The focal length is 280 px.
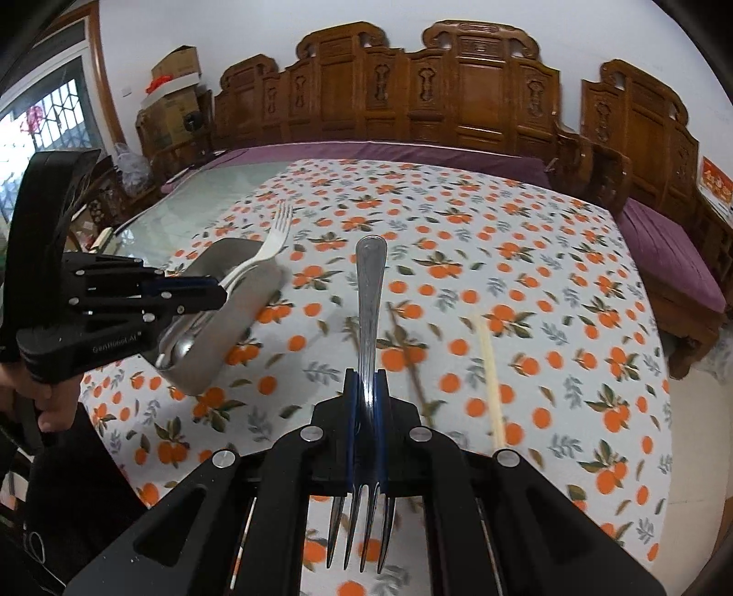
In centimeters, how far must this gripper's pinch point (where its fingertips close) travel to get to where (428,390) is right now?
13.8

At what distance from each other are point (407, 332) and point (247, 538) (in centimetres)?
26.7

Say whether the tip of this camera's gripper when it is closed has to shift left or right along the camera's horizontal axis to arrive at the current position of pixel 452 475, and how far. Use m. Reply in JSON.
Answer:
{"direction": "right", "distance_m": 0.022}

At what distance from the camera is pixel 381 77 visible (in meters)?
1.004

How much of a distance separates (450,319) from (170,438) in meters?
0.338

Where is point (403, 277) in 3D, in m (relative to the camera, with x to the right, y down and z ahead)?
(0.049, -0.041, 0.354)

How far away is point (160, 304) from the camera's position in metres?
0.129

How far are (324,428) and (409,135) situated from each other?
1.352 meters

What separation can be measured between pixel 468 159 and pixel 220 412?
1.113m

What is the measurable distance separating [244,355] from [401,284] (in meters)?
0.206

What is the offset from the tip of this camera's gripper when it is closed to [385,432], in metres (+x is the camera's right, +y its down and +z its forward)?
(0.005, 0.002, -0.047)

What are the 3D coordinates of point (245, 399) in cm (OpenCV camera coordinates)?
(-12.1, 9.1, 26.0)

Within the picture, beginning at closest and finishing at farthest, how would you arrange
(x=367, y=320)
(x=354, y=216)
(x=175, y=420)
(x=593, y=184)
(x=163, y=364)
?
(x=367, y=320)
(x=175, y=420)
(x=163, y=364)
(x=354, y=216)
(x=593, y=184)

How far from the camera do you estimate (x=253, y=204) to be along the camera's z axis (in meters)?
0.567

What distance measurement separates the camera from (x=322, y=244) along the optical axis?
421mm

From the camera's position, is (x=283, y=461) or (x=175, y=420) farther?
(x=175, y=420)

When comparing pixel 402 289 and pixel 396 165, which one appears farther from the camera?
pixel 396 165

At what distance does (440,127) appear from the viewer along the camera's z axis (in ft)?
3.407

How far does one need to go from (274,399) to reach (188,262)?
1.168 feet

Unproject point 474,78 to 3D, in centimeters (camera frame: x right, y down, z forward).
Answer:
(47.3, -99.8, 84.2)

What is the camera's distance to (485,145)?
0.993m

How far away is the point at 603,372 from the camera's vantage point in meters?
0.225

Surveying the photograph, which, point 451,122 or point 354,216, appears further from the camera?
point 451,122

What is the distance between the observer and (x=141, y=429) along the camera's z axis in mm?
233

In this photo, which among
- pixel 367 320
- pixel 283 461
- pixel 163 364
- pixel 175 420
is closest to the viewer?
pixel 283 461

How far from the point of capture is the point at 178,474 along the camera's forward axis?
0.662 ft

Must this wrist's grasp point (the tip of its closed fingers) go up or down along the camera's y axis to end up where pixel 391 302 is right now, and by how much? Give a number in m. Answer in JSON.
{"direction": "up", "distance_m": 0.044}
